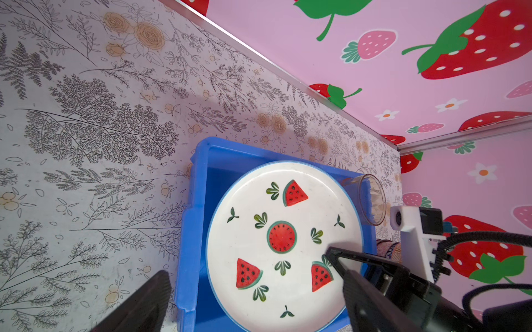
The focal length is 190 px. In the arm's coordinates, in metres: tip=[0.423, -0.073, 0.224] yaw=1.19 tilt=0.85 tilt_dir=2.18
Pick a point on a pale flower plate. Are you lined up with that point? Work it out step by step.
Pale flower plate: pixel (285, 212)
Going straight down, the gripper lands at: (195, 249)
Gap right in the picture ≈ 0.116 m
Gap up in the picture ≈ 0.036 m
Picture right, in the arm's axes = (cos(yaw), sin(yaw)) = (cos(1.19), sin(1.19)) = (0.372, 0.928)
Picture up, in the arm's axes = (-sin(yaw), cos(yaw)) = (-0.928, 0.372)
Move = gap right × picture right + gap up × picture up = 0.116 × (0.372, 0.928) + 0.036 × (-0.928, 0.372) = (0.010, 0.121) m
New position = tip + move = (0.423, -0.073) + (0.010, 0.121) = (0.433, 0.048) m
Length of the move = √(0.010² + 0.121²) = 0.121 m
Lined up (within 0.02 m)? 0.121 ≥ 0.02, so no
